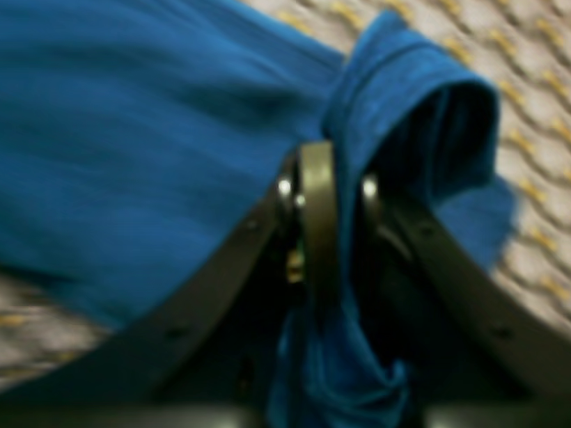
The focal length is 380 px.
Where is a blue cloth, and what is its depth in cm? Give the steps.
Pixel: (109, 100)
Opposite edges: (99, 322), (280, 24)
Size in pixels = sqrt((280 - 99)^2 + (322 - 24)^2) = 349 px
True size ≈ 16.8 cm
Depth = focal length * true size / size in pixels = 380 * 16.8 / 349 = 18.3 cm
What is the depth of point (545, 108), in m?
0.215
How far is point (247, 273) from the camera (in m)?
0.071
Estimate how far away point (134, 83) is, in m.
0.182
